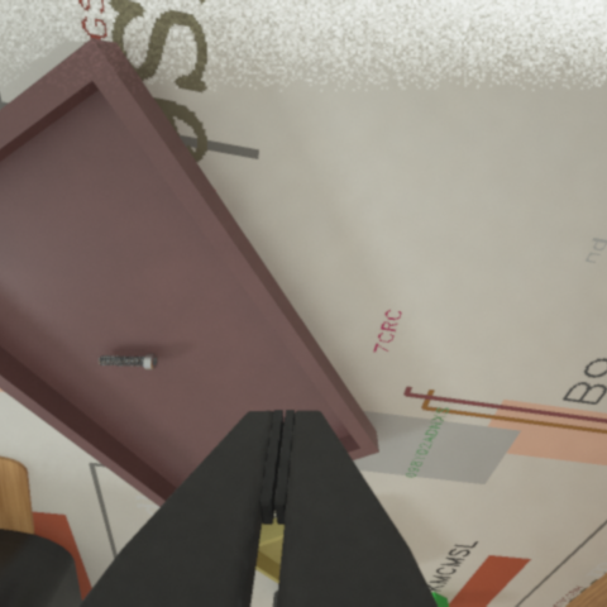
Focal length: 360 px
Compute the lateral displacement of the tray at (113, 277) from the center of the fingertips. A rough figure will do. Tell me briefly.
Roughly 8 cm to the left.
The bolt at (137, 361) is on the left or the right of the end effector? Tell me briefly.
Left, as far as I can tell.
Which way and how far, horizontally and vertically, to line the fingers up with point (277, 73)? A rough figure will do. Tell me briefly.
You'd go 0 cm to the left and 8 cm up.
